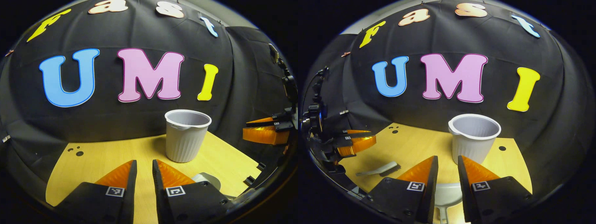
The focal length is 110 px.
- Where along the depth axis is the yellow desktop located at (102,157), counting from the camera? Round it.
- 51 centimetres
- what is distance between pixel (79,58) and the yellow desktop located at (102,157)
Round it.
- 62 centimetres
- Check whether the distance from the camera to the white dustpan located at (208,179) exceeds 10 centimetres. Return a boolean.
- true
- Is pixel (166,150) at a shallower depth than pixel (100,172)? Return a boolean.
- false
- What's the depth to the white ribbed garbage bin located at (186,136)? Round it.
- 41 centimetres
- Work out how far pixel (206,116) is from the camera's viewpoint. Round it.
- 49 centimetres
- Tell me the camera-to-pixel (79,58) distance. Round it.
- 35 centimetres
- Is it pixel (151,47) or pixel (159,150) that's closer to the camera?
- pixel (151,47)
